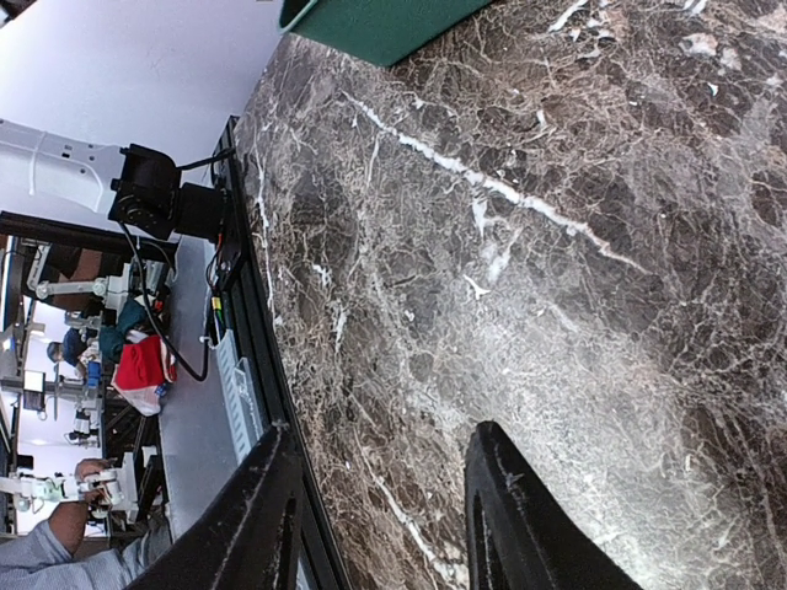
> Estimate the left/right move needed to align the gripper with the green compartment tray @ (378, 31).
0.6 cm to the left
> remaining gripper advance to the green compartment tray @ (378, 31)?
roughly 23.6 cm
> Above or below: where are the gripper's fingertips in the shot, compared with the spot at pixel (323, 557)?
above
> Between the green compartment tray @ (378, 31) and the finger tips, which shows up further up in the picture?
the green compartment tray @ (378, 31)
